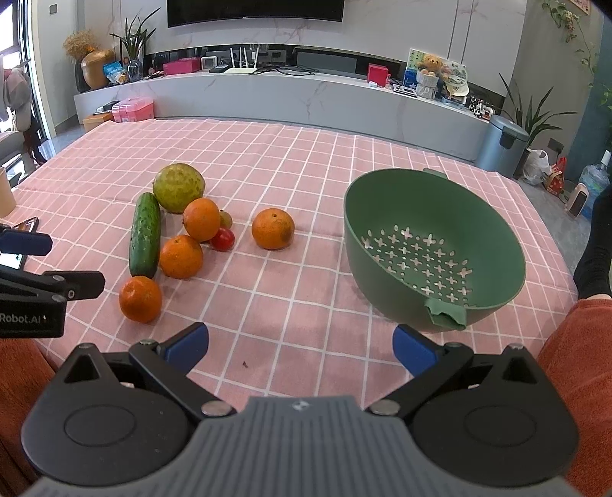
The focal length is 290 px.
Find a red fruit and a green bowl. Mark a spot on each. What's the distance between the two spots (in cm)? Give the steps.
Red fruit: pixel (224, 240), depth ≈ 30.2 cm
Green bowl: pixel (434, 257), depth ≈ 32.3 cm
Difference in the image plane ≈ 24.6 cm
Depth difference = 32.3 − 30.2 = 2.1 cm
Total distance = √(difference in the image plane² + depth difference²) = √(24.6² + 2.1²) = 24.7 cm
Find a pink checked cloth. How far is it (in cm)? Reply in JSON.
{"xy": [292, 325], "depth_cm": 25.5}
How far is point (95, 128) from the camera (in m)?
0.604
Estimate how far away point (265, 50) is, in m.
1.499
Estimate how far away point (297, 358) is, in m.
0.233
